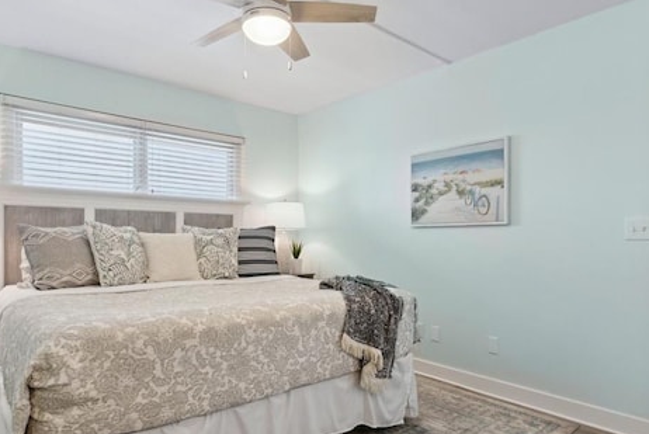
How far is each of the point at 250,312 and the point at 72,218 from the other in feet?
7.09

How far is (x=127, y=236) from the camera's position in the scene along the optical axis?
111 inches

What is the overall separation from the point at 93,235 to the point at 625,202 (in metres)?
3.18

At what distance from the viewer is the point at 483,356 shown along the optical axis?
10.0 ft

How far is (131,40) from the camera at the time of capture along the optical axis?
9.76ft

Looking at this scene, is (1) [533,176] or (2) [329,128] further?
(2) [329,128]

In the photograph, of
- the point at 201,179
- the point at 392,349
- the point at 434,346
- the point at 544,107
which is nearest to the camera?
the point at 392,349

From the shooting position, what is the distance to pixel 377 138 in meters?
3.95

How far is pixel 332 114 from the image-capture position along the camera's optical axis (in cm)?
442

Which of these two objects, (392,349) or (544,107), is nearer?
(392,349)

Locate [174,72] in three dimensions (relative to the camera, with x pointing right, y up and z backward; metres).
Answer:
(-1.21, 1.16, -3.54)

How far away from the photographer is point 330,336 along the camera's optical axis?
2.08m

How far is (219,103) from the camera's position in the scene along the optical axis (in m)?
4.18

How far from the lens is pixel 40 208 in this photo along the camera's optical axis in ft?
10.1

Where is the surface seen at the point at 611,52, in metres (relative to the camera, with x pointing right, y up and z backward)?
(1.66, 0.94, -2.56)

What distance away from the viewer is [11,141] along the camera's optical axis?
3.07 meters

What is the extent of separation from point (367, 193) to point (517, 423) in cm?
223

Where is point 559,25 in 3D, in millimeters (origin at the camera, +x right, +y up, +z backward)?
(1471, 1187, -2782)

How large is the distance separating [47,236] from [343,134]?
269 centimetres

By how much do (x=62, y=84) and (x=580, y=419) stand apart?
13.8 ft

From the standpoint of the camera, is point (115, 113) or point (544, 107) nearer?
point (544, 107)

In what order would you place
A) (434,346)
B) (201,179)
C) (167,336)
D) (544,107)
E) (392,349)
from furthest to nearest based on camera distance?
(201,179) → (434,346) → (544,107) → (392,349) → (167,336)

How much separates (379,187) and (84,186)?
2.43 metres
